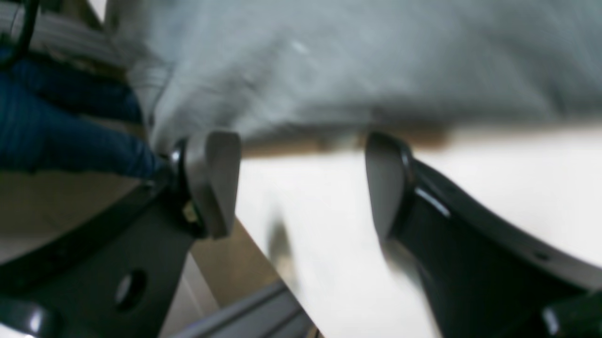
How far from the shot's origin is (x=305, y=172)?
147mm

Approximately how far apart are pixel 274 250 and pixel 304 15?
0.450 feet

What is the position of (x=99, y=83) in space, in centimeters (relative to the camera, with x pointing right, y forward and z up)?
(-67.2, 84.7, 28.4)

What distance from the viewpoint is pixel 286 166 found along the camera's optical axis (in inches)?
6.06

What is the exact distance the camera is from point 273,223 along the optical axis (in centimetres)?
16.1

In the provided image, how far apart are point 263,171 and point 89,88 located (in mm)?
974

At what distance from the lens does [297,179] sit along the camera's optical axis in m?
0.15

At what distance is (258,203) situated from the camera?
0.553 ft

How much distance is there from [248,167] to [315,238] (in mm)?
65

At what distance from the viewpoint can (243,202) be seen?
0.18 metres

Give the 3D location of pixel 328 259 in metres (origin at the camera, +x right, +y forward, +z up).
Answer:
(0.015, 0.138, -0.048)

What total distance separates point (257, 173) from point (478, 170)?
4.68 inches

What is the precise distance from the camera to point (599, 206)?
0.09m

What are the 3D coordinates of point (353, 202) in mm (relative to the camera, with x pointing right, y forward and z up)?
(26, 130, -17)

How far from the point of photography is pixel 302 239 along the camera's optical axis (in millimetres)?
148

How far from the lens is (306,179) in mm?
146

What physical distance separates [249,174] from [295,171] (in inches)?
1.50
